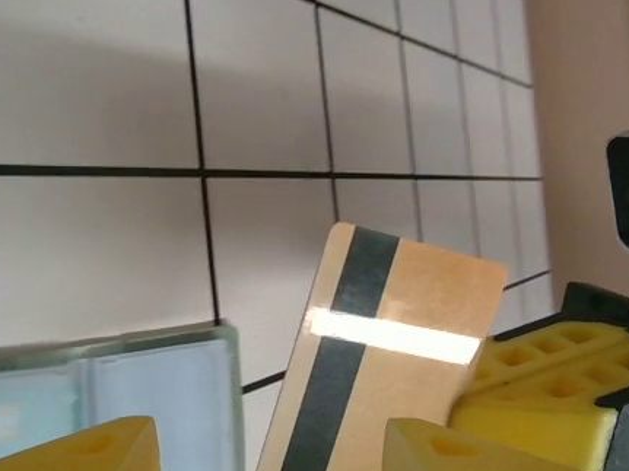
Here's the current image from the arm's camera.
range to the tan card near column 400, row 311 from gripper tips (cm)	6.4
